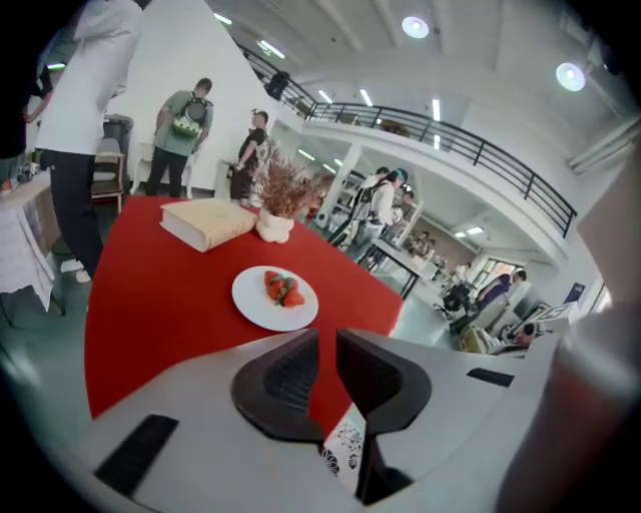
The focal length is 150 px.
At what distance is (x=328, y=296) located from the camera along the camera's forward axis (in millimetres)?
322

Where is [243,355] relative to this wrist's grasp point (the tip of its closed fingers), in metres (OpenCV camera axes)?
(-0.052, 0.001, -0.042)

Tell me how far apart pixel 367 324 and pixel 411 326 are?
6.711 feet

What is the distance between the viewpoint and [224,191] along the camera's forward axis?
2.215 m

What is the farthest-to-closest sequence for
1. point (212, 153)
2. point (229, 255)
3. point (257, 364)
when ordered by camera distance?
point (212, 153)
point (229, 255)
point (257, 364)

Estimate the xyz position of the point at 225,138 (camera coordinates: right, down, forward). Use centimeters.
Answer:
(-159.7, -188.8, 183.4)

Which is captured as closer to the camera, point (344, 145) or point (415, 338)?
point (415, 338)

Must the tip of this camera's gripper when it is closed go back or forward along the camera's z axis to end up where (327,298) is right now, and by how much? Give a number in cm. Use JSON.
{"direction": "forward", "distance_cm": 20.5}

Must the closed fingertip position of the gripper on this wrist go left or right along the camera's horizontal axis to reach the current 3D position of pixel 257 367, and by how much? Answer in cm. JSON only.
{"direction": "left", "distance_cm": 3.9}

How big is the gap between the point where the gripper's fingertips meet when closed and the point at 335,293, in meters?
0.237

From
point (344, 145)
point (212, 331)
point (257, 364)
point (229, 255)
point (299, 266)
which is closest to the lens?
point (257, 364)

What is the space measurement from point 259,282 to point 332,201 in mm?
3555

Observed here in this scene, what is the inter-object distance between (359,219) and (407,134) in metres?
2.952

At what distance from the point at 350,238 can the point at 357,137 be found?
2.926 metres

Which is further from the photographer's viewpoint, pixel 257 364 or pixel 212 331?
pixel 212 331

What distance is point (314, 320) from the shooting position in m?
0.247

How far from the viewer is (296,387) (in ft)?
0.239

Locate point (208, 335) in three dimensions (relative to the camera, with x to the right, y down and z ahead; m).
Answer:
(-0.137, 0.095, 0.141)

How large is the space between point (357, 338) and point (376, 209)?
5.283 ft

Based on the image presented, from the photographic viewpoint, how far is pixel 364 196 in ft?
5.049

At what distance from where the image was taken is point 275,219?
382mm

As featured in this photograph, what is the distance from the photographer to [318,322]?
24.7 cm

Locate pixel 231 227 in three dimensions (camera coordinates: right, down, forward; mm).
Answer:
(-213, -63, 315)

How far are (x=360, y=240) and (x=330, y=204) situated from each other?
7.238 feet

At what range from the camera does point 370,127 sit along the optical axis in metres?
3.027

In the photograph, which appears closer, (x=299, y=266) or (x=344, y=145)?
(x=299, y=266)

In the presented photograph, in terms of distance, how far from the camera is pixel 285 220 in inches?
15.76
